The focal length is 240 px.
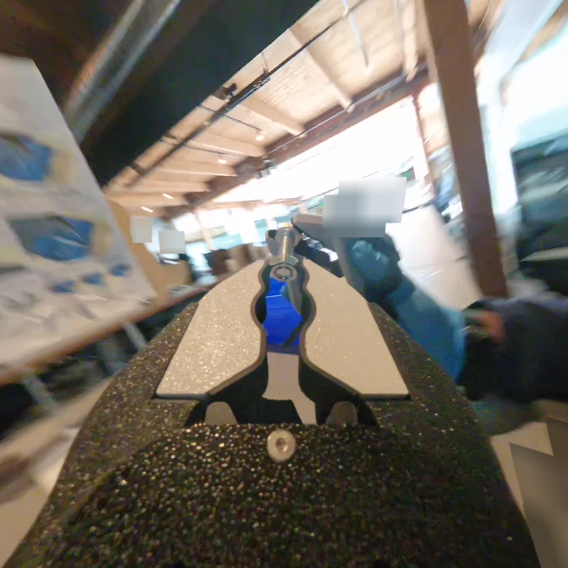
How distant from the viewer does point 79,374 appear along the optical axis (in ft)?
7.83

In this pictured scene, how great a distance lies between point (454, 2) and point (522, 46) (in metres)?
3.68

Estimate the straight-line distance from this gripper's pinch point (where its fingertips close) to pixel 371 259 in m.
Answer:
0.07

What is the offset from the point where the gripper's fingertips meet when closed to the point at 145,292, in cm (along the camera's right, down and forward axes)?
(-27.2, 2.8, 32.8)

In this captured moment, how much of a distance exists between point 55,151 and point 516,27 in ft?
18.77

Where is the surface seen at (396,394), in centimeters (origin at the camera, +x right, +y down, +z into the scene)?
(3.0, 2.9, 6.2)

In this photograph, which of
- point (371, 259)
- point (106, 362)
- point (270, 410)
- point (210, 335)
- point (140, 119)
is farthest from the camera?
point (140, 119)

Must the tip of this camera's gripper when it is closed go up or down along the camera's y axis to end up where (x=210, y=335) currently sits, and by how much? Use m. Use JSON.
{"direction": "down", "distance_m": 0.029}

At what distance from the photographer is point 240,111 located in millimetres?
4381

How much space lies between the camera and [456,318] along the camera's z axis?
0.20 metres

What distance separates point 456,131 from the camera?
135.1 centimetres

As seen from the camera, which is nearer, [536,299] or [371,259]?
[371,259]

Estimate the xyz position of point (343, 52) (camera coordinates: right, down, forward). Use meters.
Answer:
(0.954, -3.720, 3.834)

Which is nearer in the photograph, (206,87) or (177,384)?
(177,384)

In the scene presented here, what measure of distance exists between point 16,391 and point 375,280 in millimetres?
1840

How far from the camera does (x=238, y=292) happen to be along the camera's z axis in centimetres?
9.9

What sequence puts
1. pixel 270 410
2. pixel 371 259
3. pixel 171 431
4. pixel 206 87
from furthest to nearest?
pixel 206 87
pixel 270 410
pixel 371 259
pixel 171 431

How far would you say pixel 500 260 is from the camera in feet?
4.64

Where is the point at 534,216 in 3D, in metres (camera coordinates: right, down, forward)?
(1.222, -0.327, 1.162)

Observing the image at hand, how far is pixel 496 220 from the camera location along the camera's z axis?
137.6 centimetres

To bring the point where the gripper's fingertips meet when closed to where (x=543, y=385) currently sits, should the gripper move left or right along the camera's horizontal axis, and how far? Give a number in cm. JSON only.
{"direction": "right", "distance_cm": 20.5}

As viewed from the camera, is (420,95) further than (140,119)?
Yes

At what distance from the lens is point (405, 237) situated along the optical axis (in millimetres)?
1160

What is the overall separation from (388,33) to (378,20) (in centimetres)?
49.5

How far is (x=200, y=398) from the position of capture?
0.202 ft

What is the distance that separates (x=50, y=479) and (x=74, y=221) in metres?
0.38

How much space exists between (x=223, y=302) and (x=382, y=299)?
13.1cm
